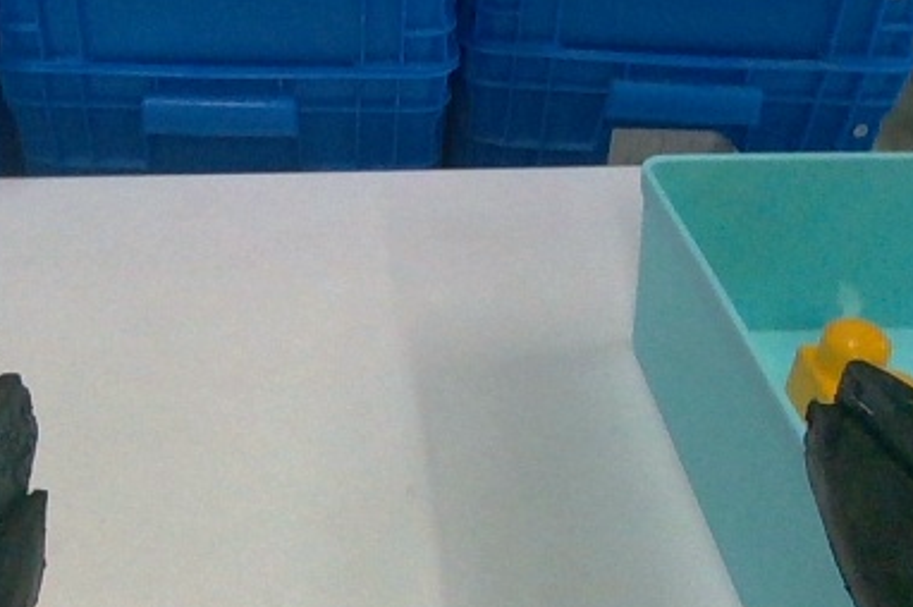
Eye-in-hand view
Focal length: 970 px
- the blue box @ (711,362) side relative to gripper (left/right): Right.
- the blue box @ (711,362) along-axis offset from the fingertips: 20 cm.
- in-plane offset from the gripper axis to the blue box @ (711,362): Right by 13 cm, down by 18 cm.
